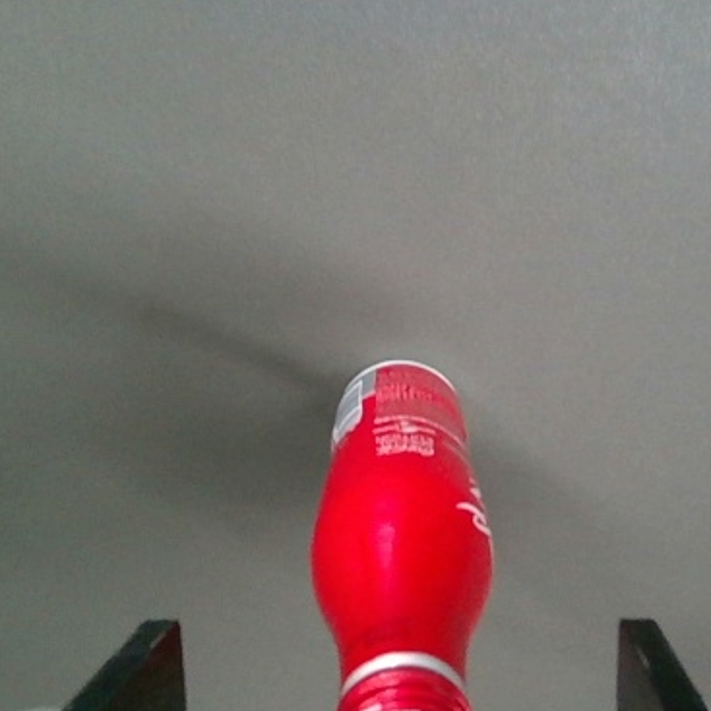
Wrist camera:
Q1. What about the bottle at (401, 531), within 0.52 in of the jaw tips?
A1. no

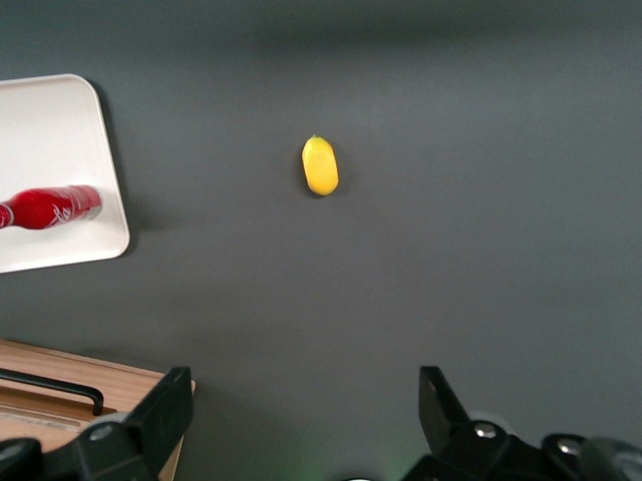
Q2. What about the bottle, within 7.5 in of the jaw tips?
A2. no

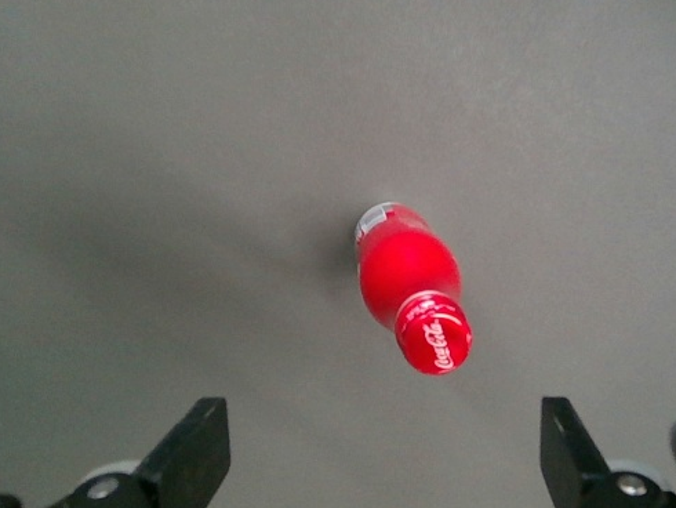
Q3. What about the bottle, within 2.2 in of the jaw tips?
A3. no

